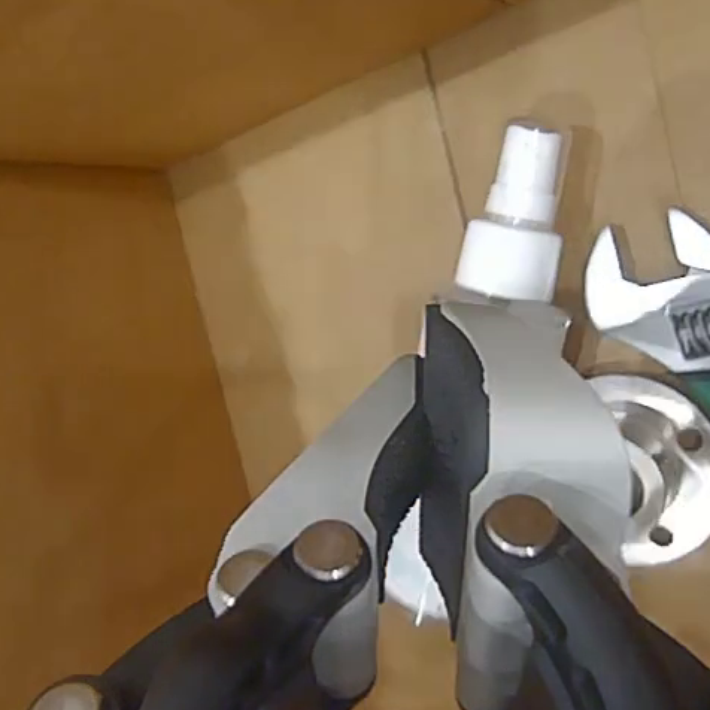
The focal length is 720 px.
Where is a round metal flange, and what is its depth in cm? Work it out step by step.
Pixel: (680, 478)
Endpoints: (650, 377), (683, 556)
Size in the image = √((683 − 650)² + (556 − 377)²) = 182 px
Real size ≈ 4.9 cm
Depth = focal length × real size / size in the image = 720 × 4.9 / 182 = 19.4 cm
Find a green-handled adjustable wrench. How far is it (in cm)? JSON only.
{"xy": [694, 324], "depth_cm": 17.7}
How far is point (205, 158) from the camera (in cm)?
25.2
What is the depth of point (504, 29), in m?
0.193
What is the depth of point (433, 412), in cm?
12.2
